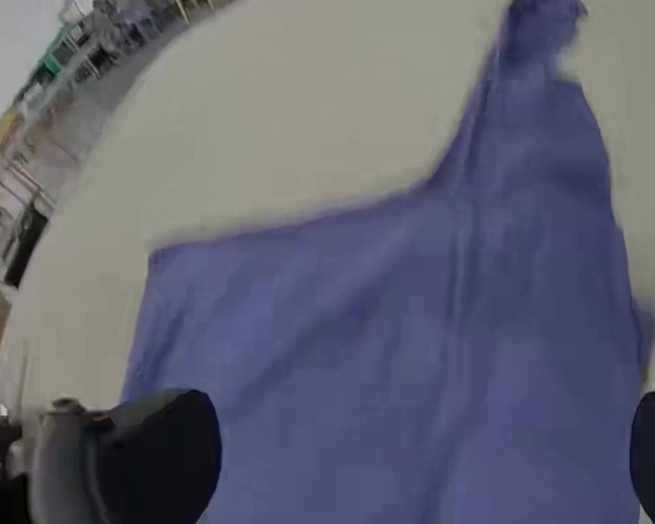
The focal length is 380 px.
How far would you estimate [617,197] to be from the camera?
0.737ft

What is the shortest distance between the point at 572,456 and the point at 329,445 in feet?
0.556

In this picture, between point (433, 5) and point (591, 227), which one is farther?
point (433, 5)

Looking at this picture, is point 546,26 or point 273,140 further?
point 273,140

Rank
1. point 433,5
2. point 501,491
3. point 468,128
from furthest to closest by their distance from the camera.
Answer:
point 433,5 > point 468,128 > point 501,491

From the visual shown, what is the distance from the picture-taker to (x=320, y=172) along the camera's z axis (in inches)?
16.32

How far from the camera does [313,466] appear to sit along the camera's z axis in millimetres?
273

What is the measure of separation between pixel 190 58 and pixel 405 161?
0.946 metres

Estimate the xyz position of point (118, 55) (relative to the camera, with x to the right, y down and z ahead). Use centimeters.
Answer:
(-391.5, -336.8, 562.0)

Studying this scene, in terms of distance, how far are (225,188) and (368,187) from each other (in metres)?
0.227

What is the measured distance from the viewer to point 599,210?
0.746ft

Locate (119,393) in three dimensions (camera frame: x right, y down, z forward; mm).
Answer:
(-274, 171, 445)

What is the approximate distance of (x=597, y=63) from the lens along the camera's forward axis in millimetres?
279

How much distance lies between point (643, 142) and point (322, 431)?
1.141ft

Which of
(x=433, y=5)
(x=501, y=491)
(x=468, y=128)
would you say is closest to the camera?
(x=501, y=491)

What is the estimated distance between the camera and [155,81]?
1.087 meters

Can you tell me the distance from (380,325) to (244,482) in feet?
0.597

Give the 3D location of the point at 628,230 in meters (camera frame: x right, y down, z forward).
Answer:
(0.209, -0.017, 0.212)

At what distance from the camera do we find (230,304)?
1.294 ft

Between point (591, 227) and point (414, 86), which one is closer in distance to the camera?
point (591, 227)

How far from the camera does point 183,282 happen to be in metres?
0.458

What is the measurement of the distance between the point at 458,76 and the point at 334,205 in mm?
200

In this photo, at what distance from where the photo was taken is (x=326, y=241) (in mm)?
359
